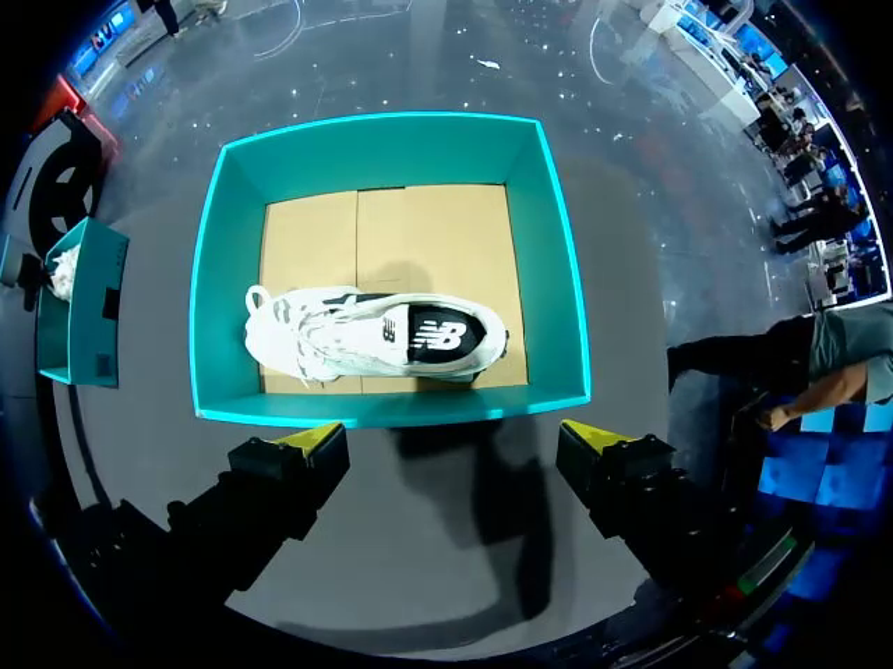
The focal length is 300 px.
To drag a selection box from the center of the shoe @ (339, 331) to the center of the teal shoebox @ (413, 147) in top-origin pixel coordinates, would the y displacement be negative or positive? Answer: Negative
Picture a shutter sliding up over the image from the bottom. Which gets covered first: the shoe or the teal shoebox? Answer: The shoe
